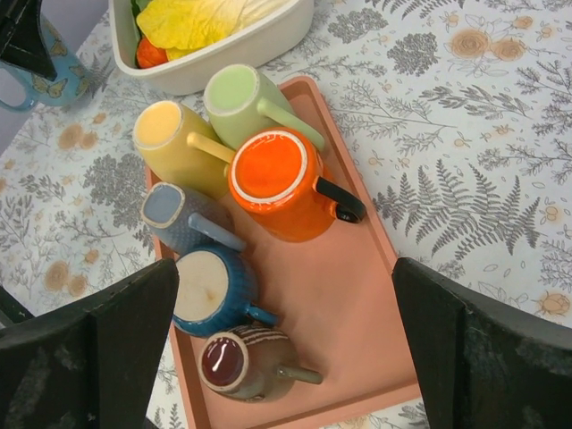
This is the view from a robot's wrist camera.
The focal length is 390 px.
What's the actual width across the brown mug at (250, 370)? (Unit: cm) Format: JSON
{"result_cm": 6}
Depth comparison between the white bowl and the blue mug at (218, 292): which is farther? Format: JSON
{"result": "white bowl"}
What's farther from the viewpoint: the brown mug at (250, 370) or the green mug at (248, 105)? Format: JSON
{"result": "green mug"}
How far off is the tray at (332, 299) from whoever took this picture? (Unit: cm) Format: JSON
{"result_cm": 36}
